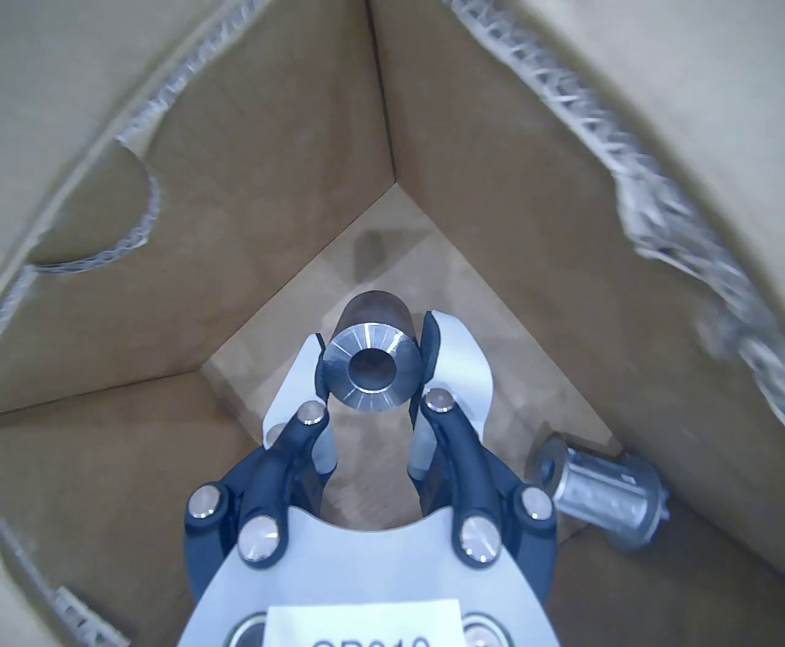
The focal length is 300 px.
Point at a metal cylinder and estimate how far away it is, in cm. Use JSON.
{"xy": [371, 353], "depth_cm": 10.6}
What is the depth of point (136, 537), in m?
0.134
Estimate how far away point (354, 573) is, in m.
0.056
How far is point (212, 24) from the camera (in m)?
0.073
